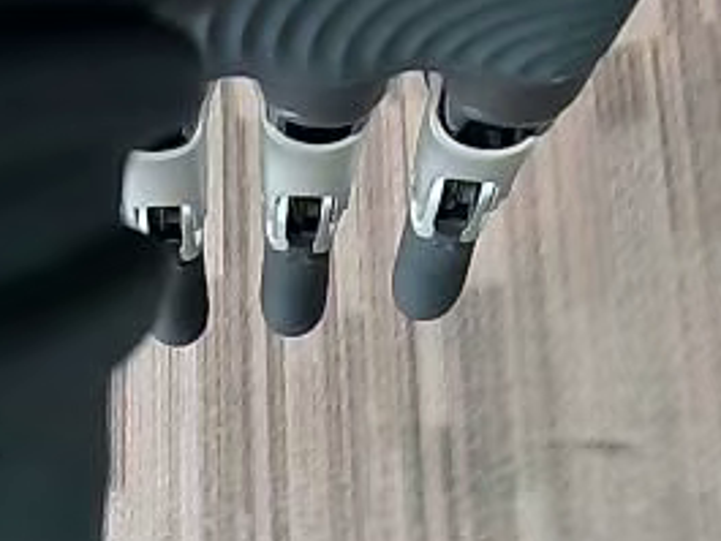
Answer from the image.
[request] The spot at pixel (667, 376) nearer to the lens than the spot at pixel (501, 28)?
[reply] No.
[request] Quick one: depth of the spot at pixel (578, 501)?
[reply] 61.1 centimeters.
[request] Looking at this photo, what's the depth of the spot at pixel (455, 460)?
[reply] 64.4 centimeters.
